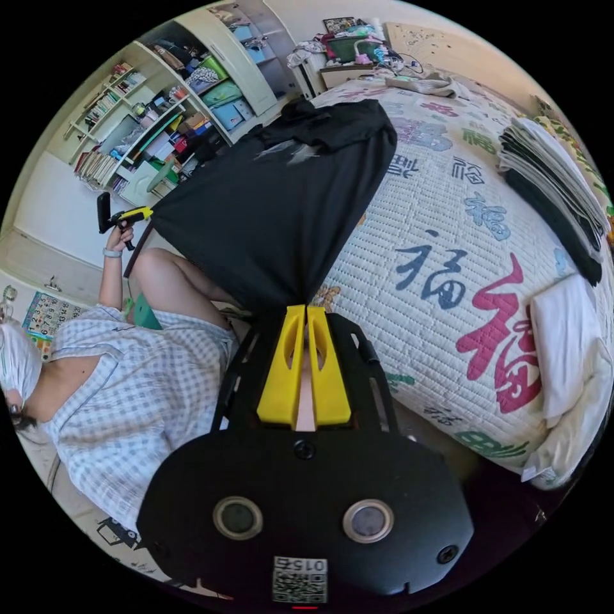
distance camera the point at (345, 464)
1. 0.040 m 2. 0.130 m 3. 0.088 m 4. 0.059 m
1.
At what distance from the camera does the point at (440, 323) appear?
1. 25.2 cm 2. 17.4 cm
2.
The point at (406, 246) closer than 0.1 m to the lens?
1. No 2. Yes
1.
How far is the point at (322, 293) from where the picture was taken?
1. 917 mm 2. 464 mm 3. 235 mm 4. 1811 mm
3.
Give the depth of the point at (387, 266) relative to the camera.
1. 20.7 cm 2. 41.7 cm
1.
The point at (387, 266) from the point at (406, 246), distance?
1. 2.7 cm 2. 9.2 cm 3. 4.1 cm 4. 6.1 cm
3.
